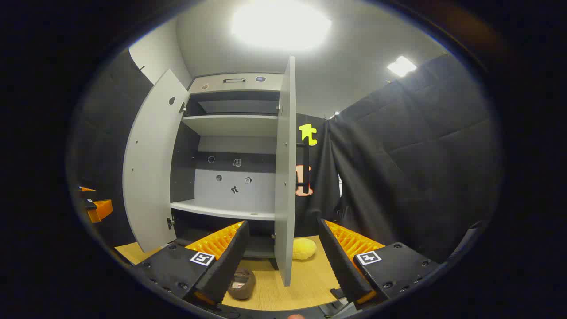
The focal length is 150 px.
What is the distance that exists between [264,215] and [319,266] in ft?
1.481

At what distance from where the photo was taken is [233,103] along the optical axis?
0.670 metres

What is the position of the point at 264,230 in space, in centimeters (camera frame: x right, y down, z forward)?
(-10.7, 42.1, 69.6)

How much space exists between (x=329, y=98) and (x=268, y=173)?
1384mm

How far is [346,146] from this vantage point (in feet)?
3.824

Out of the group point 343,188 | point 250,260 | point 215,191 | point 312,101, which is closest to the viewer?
point 250,260

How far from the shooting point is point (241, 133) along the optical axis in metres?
0.753

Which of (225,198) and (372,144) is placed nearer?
(225,198)

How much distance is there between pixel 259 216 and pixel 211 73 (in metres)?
0.852

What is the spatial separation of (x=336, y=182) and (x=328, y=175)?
112mm

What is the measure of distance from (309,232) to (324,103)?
1639 mm

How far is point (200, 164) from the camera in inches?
28.93

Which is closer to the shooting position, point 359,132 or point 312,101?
point 359,132

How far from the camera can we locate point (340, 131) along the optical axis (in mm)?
1283

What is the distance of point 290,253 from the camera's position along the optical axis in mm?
238

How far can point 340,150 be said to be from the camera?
1.250m

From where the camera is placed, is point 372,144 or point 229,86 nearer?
point 229,86

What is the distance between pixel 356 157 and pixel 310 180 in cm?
49.4

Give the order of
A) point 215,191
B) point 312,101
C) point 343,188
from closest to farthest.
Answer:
1. point 215,191
2. point 343,188
3. point 312,101

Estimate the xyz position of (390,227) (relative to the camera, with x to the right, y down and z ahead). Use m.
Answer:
(0.672, 0.463, 0.605)

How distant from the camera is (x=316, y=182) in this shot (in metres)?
1.317

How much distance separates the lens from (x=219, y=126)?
645 millimetres

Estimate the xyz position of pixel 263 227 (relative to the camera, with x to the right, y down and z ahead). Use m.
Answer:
(-0.114, 0.402, 0.698)
